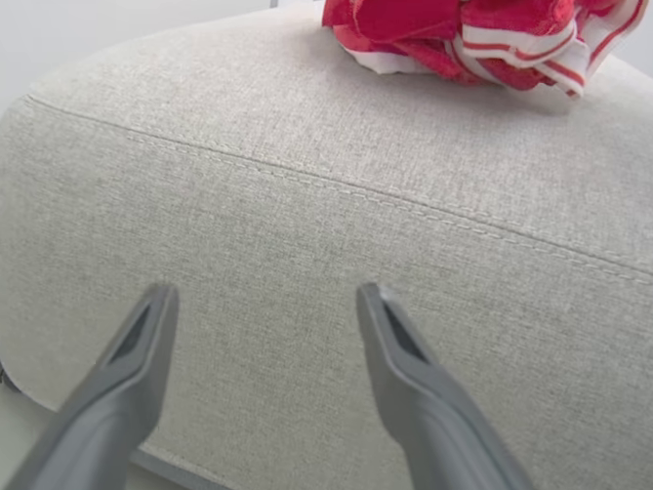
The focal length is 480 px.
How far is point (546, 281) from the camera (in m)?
0.199
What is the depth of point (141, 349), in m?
0.087
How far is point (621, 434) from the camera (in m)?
0.198
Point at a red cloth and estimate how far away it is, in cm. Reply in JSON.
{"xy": [506, 3], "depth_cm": 22.1}
